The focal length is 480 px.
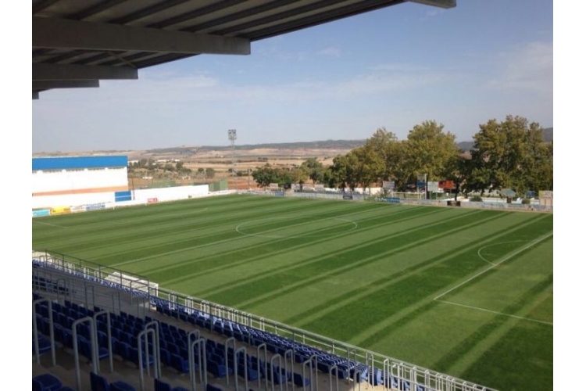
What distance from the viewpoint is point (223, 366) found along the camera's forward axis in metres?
8.84

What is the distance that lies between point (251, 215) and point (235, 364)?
36846mm

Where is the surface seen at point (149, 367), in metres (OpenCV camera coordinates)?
(-2.61, 3.14, 8.69)

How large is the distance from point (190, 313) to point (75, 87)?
1090 centimetres

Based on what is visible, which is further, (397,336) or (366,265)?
(366,265)

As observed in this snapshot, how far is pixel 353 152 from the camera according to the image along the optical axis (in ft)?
229

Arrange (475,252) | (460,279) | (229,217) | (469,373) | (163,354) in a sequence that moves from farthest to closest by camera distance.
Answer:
(229,217)
(475,252)
(460,279)
(469,373)
(163,354)

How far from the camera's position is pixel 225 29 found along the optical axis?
12.3 meters

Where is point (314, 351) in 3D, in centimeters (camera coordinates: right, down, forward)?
(54, 389, 1192)

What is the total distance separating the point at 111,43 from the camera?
36.5 ft

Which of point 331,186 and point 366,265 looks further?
point 331,186

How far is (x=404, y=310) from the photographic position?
1703cm

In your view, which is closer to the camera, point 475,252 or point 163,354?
point 163,354

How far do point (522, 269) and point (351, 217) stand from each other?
66.1 feet

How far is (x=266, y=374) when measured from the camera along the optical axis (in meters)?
8.16

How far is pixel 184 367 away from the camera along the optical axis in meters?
8.71

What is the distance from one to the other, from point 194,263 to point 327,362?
1554cm

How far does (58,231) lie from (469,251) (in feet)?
101

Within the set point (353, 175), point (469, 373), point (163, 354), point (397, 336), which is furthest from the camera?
point (353, 175)

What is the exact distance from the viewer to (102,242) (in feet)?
108

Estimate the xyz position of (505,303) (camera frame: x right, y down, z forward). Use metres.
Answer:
(7.82, 3.96, 17.59)

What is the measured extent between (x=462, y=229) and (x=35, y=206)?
4273cm

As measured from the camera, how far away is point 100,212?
50219mm
